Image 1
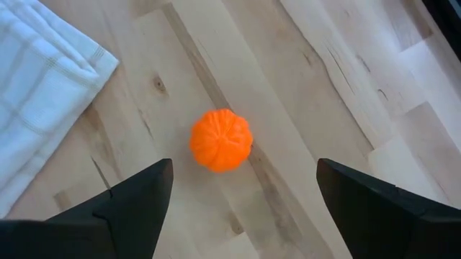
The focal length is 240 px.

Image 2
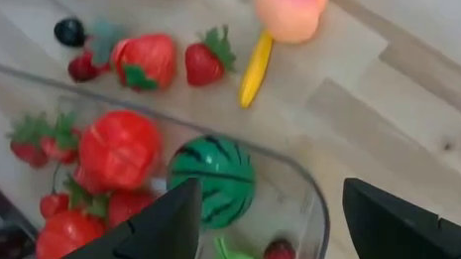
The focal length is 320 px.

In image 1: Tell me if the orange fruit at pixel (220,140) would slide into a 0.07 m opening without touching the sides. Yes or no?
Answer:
yes
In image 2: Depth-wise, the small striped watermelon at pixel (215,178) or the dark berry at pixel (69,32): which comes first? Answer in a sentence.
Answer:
The small striped watermelon is nearer.
